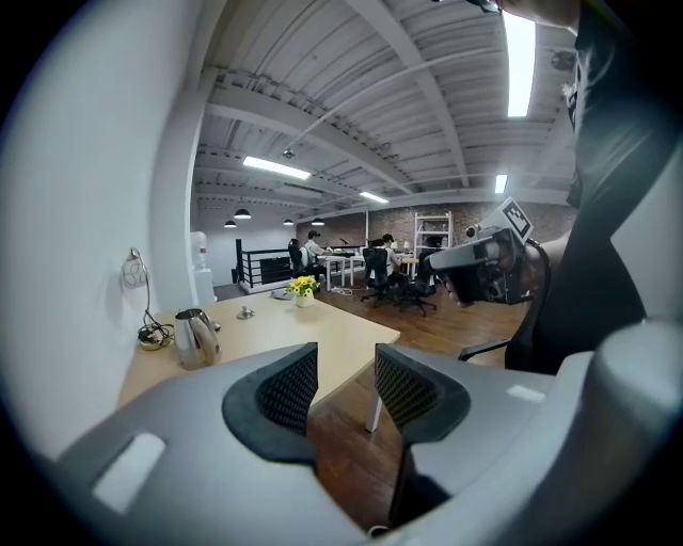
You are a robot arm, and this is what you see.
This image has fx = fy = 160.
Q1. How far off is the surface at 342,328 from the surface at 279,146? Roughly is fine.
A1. 324 centimetres

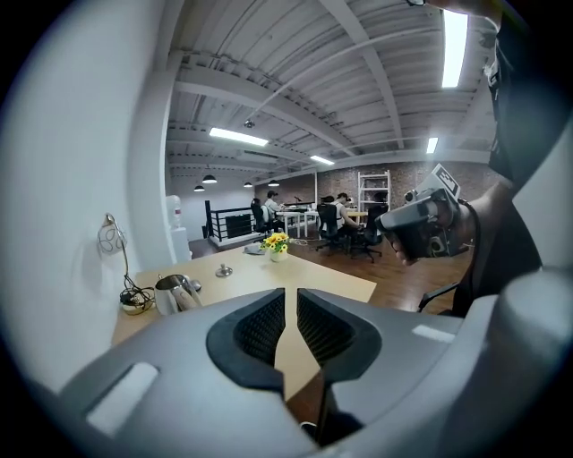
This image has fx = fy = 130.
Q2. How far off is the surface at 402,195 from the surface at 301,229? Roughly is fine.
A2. 366 centimetres

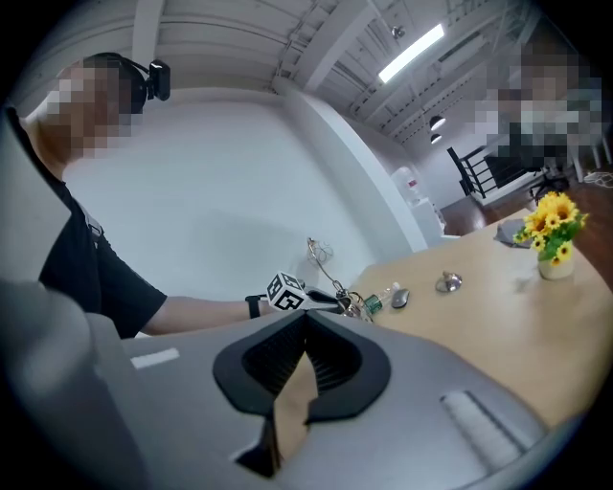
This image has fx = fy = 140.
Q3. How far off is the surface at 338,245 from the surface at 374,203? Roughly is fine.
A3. 48 centimetres

